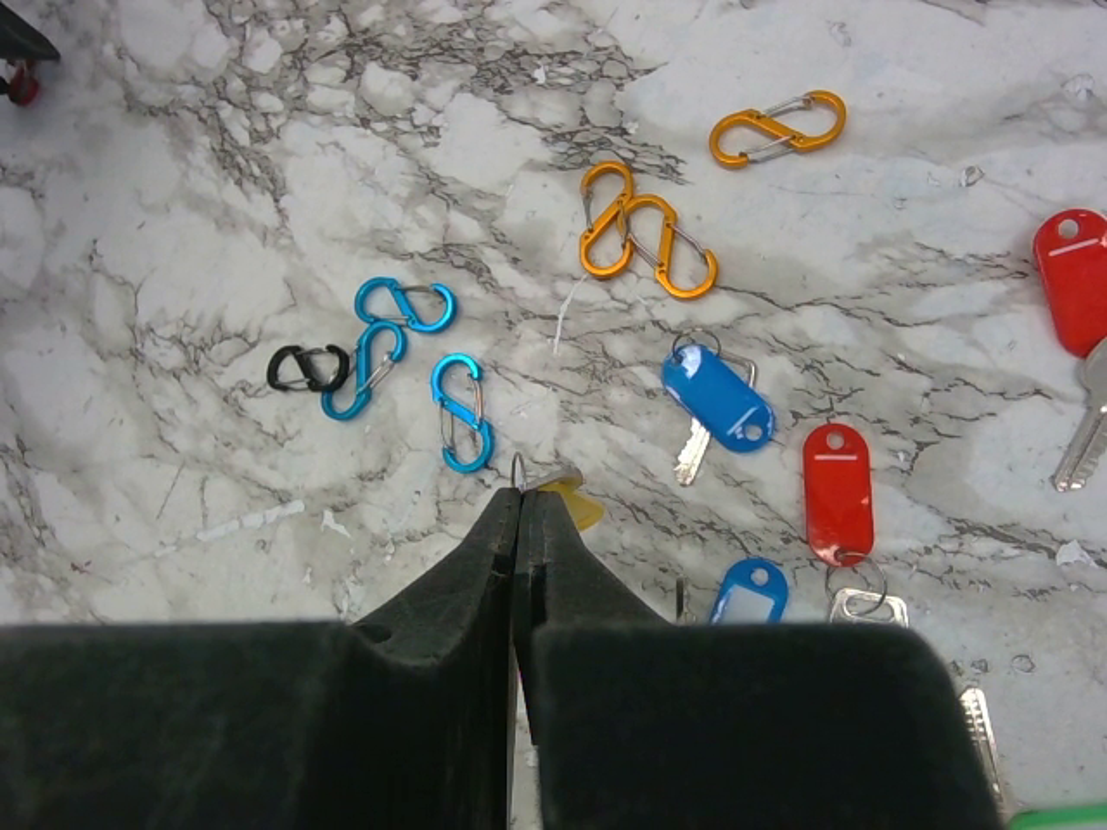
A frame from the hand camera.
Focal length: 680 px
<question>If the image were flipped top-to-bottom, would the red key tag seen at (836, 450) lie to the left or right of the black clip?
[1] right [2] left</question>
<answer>1</answer>
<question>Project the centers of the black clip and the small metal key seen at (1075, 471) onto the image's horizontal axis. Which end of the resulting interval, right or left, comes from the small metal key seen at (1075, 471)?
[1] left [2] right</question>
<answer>2</answer>
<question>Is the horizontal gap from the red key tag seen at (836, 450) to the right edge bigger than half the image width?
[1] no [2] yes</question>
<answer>1</answer>
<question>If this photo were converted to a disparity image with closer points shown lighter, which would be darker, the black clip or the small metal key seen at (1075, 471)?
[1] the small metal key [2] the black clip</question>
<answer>2</answer>
